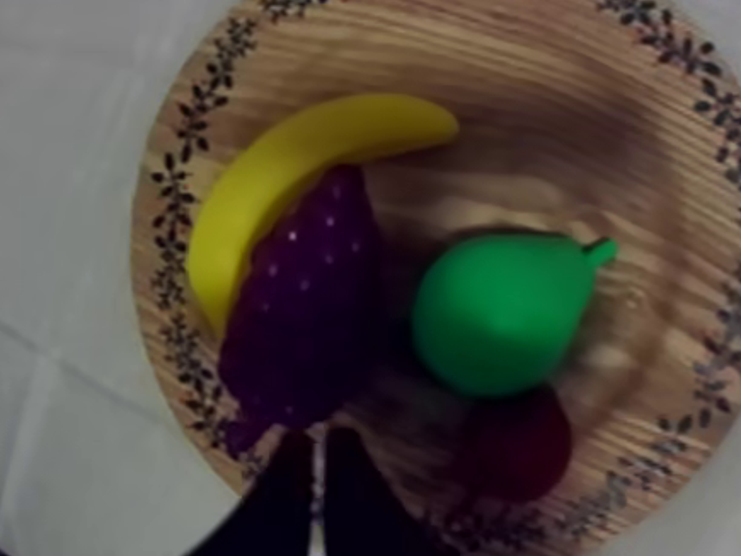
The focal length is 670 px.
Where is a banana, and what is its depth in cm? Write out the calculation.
Location: (356, 130)
Edges: (190, 279), (405, 96)
Apparent size = sqrt((405 - 190)^2 + (279 - 96)^2) = 282 px
Physical size: about 12.4 cm
Depth = focal length * physical size / apparent size = 670 * 12.4 / 282 = 29.5 cm
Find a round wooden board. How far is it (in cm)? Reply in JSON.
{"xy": [607, 147], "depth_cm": 26.9}
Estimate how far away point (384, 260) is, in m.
0.294
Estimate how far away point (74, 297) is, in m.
0.343
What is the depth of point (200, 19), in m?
0.314
